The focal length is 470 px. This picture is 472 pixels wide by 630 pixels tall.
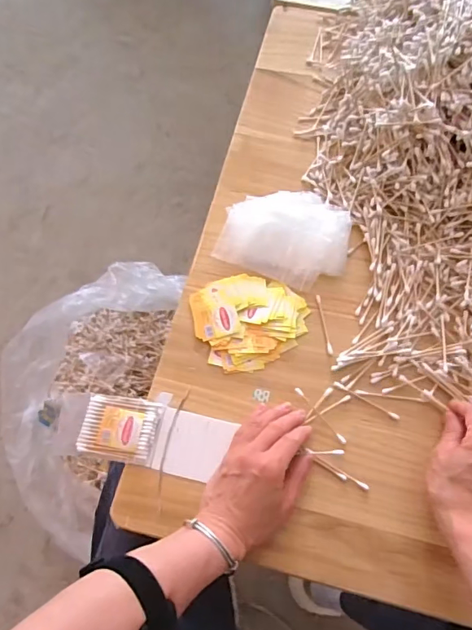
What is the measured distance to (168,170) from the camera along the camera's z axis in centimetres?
130.9

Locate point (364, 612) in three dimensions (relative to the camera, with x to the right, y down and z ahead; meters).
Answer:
(0.205, 0.474, 0.734)

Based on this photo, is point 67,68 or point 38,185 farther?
point 67,68

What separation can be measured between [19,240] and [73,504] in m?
0.765

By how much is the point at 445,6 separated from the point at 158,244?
0.823 meters

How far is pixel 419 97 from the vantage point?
1.777 ft

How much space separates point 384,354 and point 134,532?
307 mm

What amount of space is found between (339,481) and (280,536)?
0.077 metres

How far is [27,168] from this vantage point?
4.531 ft

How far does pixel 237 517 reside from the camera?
1.296 feet

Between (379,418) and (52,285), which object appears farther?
(52,285)

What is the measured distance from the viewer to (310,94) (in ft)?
2.190

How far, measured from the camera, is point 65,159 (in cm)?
137.2

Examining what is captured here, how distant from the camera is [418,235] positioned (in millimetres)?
552

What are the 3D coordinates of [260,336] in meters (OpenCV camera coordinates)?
(0.026, 0.023, 0.506)

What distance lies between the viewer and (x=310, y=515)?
0.438 m

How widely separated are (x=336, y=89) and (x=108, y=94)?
1029 mm

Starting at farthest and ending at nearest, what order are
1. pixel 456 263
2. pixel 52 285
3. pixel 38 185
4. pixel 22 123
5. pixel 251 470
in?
pixel 22 123
pixel 38 185
pixel 52 285
pixel 456 263
pixel 251 470

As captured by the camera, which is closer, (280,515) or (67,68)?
(280,515)

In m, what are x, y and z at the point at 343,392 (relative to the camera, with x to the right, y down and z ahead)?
(0.111, 0.080, 0.485)

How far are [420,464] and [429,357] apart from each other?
112 mm

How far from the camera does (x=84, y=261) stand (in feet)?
4.056

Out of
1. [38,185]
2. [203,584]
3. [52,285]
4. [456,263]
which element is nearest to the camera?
[203,584]
